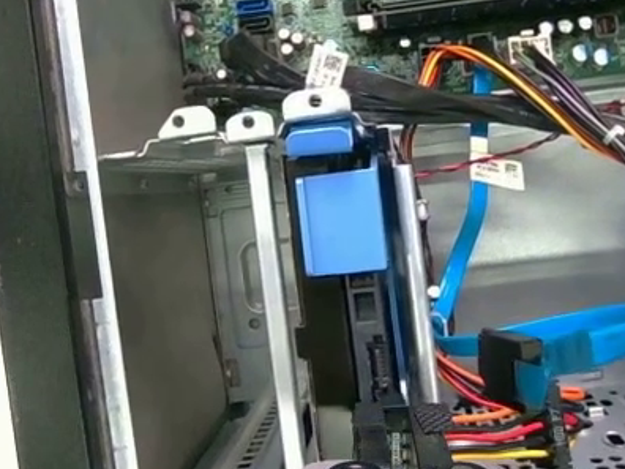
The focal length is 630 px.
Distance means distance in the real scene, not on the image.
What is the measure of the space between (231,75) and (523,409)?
198 millimetres

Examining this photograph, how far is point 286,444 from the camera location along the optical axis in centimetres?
17.3

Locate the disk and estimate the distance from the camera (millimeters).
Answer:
(338, 218), 162 millimeters

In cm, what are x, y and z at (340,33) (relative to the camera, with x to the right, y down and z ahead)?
(1.3, -9.6, 29.6)

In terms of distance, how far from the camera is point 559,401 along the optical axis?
0.561ft

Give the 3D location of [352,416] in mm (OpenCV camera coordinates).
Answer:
(10, 45, 157)

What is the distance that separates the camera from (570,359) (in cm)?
18.4

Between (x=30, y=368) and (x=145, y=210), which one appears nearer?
(x=30, y=368)

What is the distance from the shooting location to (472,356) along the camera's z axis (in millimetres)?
214

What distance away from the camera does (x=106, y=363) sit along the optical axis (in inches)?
6.43

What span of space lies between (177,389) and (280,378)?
0.316ft

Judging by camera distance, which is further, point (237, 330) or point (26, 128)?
point (237, 330)

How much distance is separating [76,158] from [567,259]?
0.24 meters

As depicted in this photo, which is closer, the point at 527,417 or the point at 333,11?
the point at 527,417

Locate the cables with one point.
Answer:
[614,146]

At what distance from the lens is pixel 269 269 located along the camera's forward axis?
169mm

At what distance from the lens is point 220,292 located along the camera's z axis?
1.077 feet

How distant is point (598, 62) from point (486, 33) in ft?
0.19

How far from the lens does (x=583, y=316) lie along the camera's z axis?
7.64 inches
